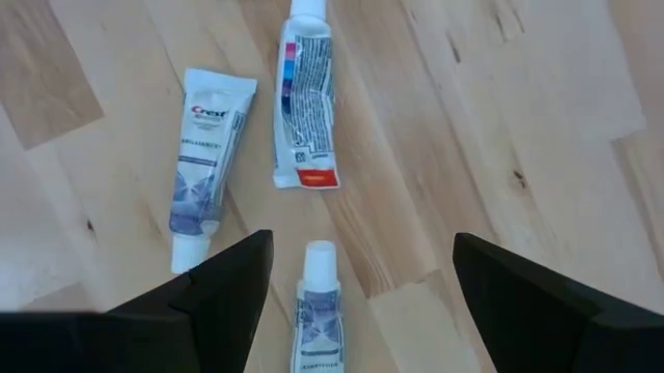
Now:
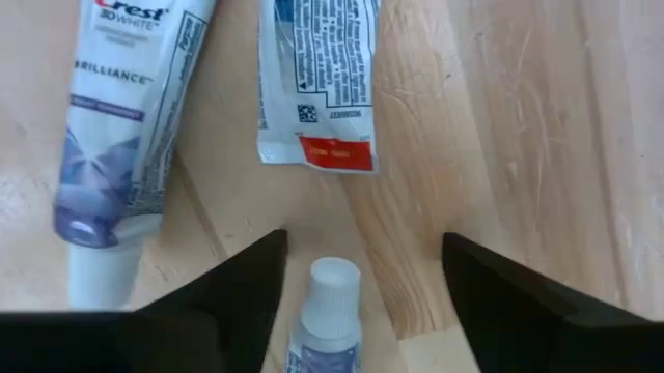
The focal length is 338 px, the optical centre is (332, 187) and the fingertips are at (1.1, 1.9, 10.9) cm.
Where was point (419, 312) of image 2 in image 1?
[378, 278]
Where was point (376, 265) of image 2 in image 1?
[347, 247]
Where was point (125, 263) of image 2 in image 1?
[202, 247]
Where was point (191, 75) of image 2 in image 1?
[237, 143]
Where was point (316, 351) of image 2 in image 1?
[313, 292]
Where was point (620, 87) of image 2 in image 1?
[470, 133]
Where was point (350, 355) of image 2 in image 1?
[333, 297]
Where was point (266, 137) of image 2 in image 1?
[278, 173]
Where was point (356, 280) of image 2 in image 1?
[333, 249]
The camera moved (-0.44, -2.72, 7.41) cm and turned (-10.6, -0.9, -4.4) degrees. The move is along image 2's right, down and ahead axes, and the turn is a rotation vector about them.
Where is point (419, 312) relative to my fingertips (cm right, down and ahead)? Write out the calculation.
Match in image 1: (378, 278)
Lens distortion: small
With the camera's turn undone = (378, 278) rotated by (10.6, 0.9, 4.4) degrees = (377, 217)
Disparity in y = 217 - 312 = -95 px
Pixels from centre = 217 - 187 = 30 px
Depth = (focal length * move down - pixels from centre * move ahead) / disparity = (338 * (-2.72) - 30 * 7.41) / (-95) = (-919.36 - 222.3) / (-95) = -1141.66 / (-95) = 12.0 cm
Right of the camera = (x - centre x) * depth / focal length = (419 - 332) * 12.0 / 338 = 3.1 cm
Down from the camera = (y - centre y) * depth / focal length = (312 - 187) * 12.0 / 338 = 4.4 cm
From the fingertips = (right, down, depth) - fingertips = (3.1, 4.4, 12.0) - (1.1, 1.9, 10.9) = (2.0, 2.5, 1.1) cm
Would the fingertips close on that exact spot? no
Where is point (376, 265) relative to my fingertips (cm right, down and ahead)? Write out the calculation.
Match in image 1: (347, 247)
Lens distortion: small
With the camera's turn undone = (347, 247) rotated by (10.6, 0.9, 4.4) degrees = (350, 185)
Disparity in y = 185 - 265 = -80 px
Pixels from centre = 185 - 187 = -2 px
Depth = (focal length * move down - pixels from centre * move ahead) / disparity = (338 * (-2.72) - (-2) * 7.41) / (-80) = (-919.36 - (-14.82)) / (-80) = -904.54 / (-80) = 11.3 cm
Right of the camera = (x - centre x) * depth / focal length = (376 - 332) * 11.3 / 338 = 1.5 cm
Down from the camera = (y - centre y) * depth / focal length = (265 - 187) * 11.3 / 338 = 2.6 cm
From the fingertips = (right, down, depth) - fingertips = (1.5, 2.6, 11.3) - (1.1, 1.9, 10.9) = (0.4, 0.7, 0.4) cm
Would the fingertips close on that exact spot? yes
